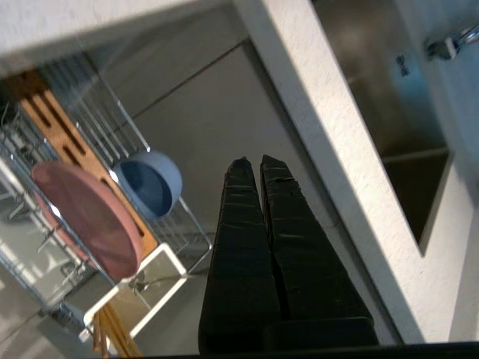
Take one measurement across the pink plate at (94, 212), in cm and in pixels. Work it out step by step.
Actual size ≈ 17.5 cm
Opposite edges: (53, 162), (138, 267)
Size in pixels = sqrt((138 - 53)^2 + (267 - 162)^2) = 135 px
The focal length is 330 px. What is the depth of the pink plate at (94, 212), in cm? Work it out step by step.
Depth = focal length * actual size / size in pixels = 330 * 17.5 / 135 = 42.8 cm
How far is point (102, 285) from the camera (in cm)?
46.5
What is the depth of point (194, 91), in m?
0.525
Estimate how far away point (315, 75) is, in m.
0.409
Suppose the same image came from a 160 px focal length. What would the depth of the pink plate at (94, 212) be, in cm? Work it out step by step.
Depth = focal length * actual size / size in pixels = 160 * 17.5 / 135 = 20.7 cm
